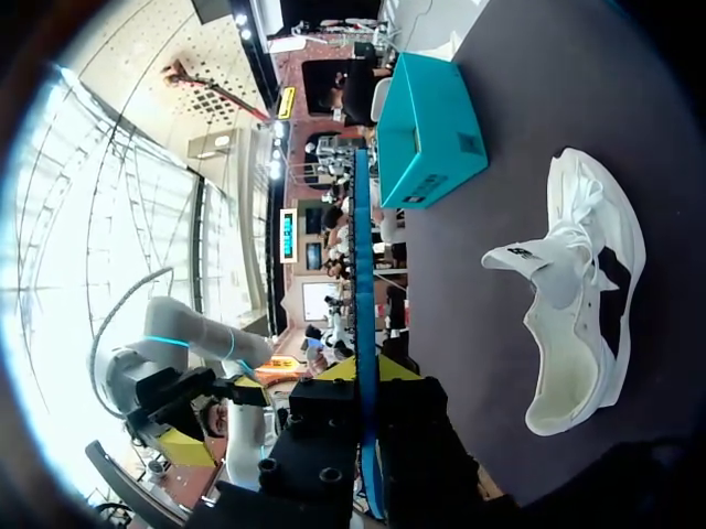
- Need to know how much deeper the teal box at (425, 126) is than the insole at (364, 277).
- Behind the insole at (364, 277), at a greater camera distance, sits the teal box at (425, 126), by 10.0 inches.
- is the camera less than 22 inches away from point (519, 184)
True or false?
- True.
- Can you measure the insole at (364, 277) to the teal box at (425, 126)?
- The insole at (364, 277) and the teal box at (425, 126) are 14.7 inches apart.
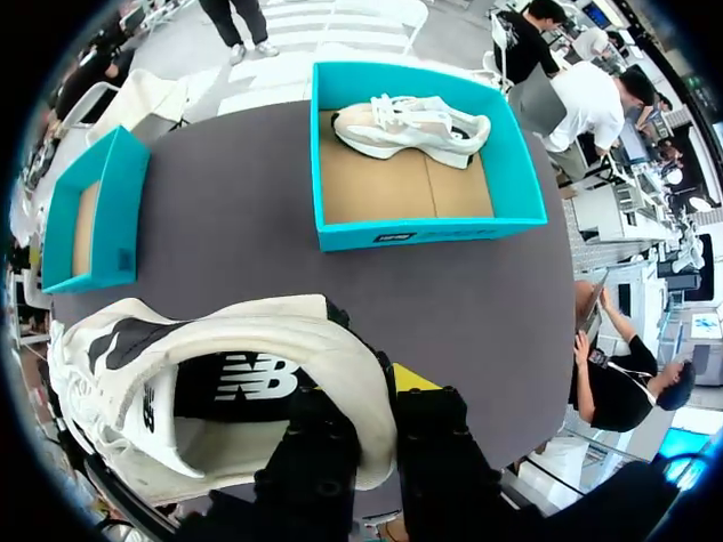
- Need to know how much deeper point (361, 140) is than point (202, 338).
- Behind point (202, 338), at a greater camera distance, sits point (361, 140), by 11.4 inches.
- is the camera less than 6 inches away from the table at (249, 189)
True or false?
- False.
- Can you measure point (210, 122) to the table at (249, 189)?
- Point (210, 122) and the table at (249, 189) are 8.8 inches apart.
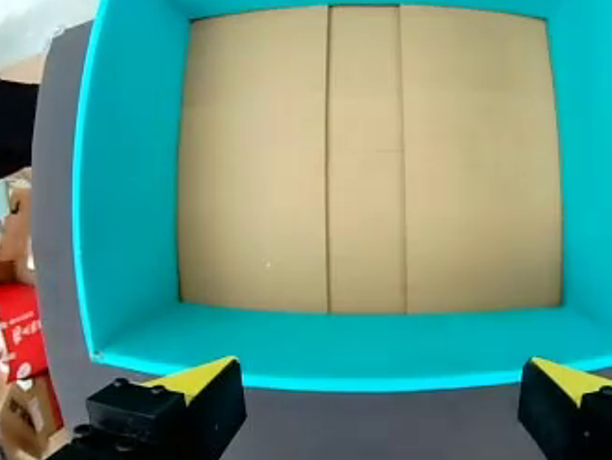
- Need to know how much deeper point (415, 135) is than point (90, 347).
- Behind point (90, 347), at a greater camera distance, sits point (415, 135), by 3.3 inches.
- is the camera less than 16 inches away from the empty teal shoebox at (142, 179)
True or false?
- True.
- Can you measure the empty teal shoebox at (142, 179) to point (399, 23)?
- The empty teal shoebox at (142, 179) and point (399, 23) are 10.3 inches apart.
